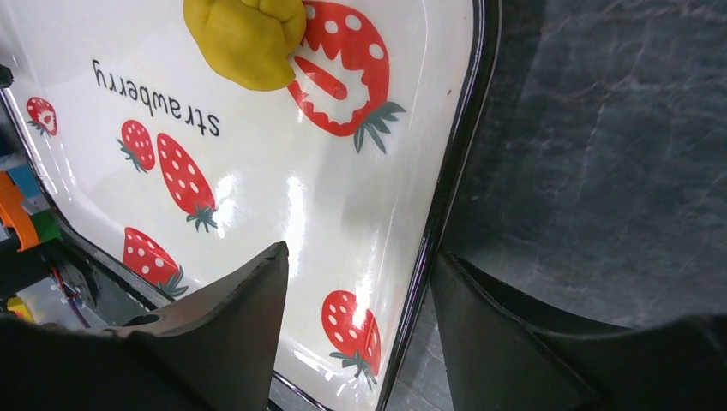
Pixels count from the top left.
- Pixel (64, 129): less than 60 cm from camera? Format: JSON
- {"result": true}
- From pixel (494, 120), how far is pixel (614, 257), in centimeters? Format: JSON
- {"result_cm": 6}
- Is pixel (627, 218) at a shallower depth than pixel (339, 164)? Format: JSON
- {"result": true}
